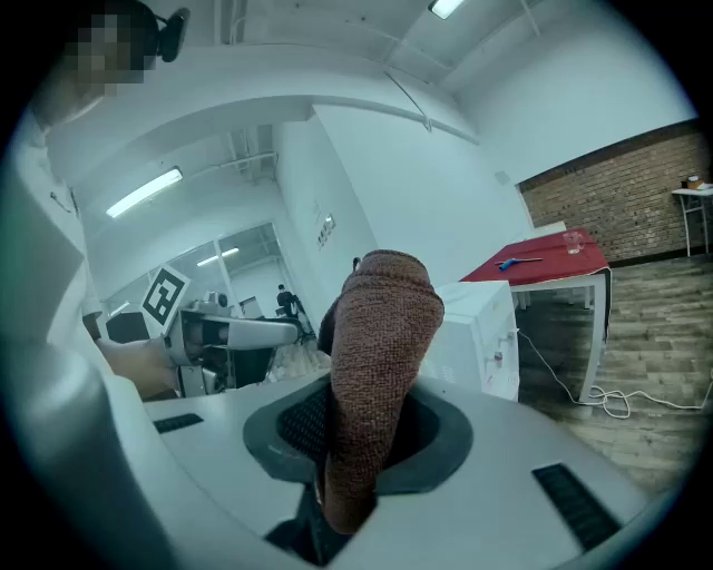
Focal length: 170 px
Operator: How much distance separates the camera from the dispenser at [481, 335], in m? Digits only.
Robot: 0.36
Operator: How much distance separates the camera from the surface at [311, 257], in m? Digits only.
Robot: 2.08
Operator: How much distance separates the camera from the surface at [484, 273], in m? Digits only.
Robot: 0.92
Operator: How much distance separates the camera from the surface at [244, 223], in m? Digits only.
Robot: 2.17
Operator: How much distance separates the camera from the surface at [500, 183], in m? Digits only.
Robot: 1.62
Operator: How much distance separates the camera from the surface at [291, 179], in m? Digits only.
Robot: 1.64
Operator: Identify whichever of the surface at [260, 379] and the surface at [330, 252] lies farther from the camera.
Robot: surface at [330, 252]
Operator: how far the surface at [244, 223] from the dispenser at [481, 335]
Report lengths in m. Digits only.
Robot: 2.95
